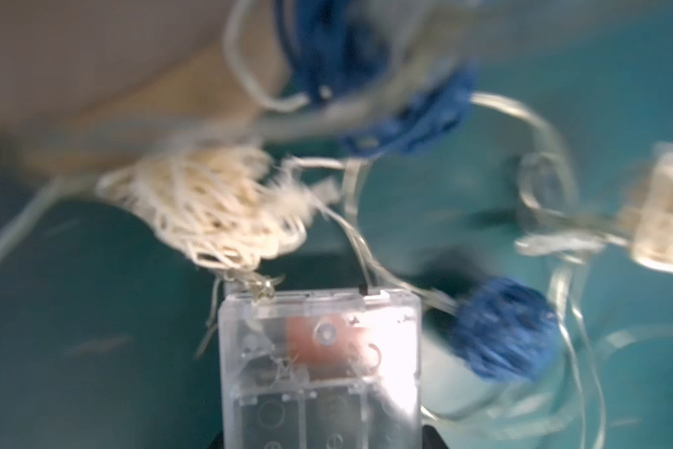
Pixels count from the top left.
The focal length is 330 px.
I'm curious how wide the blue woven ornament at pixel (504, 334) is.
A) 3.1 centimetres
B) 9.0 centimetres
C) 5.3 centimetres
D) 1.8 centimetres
A
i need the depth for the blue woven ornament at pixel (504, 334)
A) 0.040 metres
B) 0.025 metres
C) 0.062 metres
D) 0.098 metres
D
